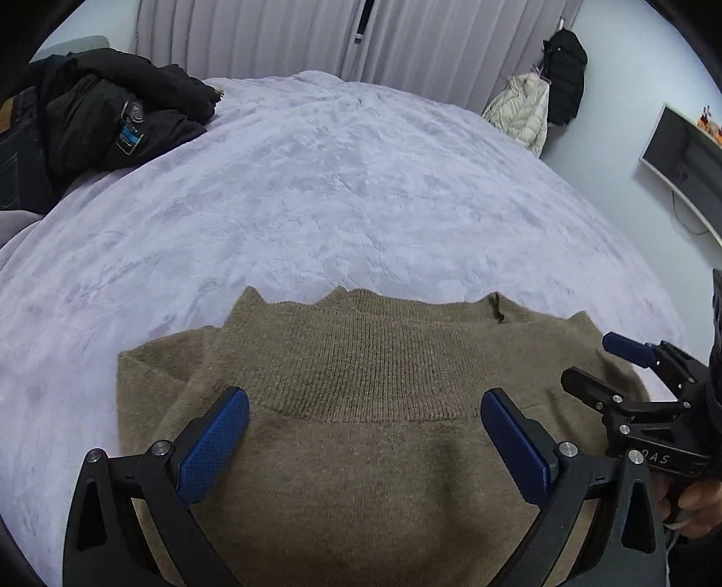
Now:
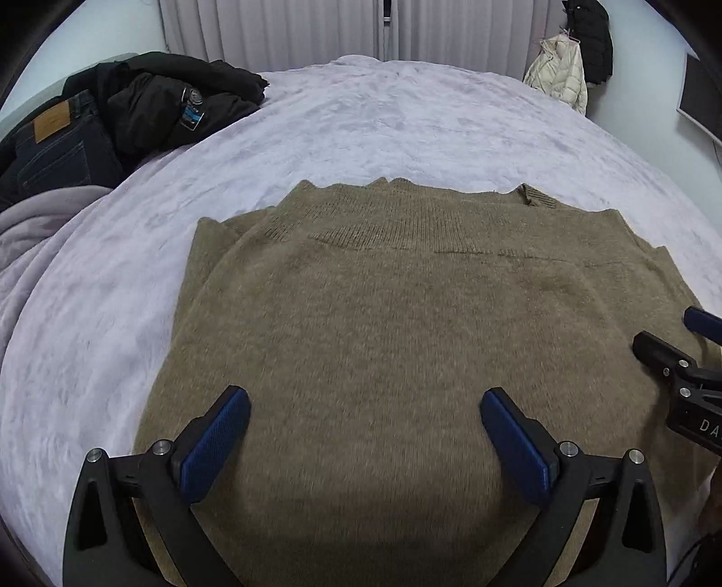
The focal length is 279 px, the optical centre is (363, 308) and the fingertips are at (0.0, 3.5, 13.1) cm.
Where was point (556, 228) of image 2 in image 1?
[528, 351]
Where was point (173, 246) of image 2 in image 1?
[96, 355]
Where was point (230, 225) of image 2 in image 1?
[162, 355]
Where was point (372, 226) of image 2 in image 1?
[338, 380]
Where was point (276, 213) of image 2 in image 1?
[223, 348]
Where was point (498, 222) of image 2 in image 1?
[472, 359]
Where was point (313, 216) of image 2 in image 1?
[268, 356]
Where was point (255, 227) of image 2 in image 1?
[200, 373]
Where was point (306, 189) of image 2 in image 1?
[254, 306]
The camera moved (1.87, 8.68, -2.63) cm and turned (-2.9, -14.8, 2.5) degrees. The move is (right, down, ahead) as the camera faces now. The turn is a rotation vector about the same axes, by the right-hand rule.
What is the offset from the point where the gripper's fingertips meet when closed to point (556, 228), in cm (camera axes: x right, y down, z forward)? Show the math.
Match in image 1: (528, 351)
Lens distortion: too large to triangulate
Depth ≈ 18.5 cm
Right of the camera ≈ 16.1 cm
Down from the camera ≈ -6.7 cm
From the fingertips = (right, down, depth) − fingertips = (16.1, -6.7, 18.5) − (0.0, 3.5, 13.1) = (16.1, -10.2, 5.4) cm
Between the fingers? no
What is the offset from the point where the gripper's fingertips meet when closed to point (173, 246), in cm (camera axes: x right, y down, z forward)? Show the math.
Match in image 1: (96, 355)
Lens distortion: too large to triangulate
Depth ≈ 19.9 cm
Right of the camera ≈ -16.6 cm
Down from the camera ≈ -5.4 cm
From the fingertips = (right, down, depth) − fingertips = (-16.6, -5.4, 19.9) − (0.0, 3.5, 13.1) = (-16.6, -8.9, 6.8) cm
Between the fingers? no
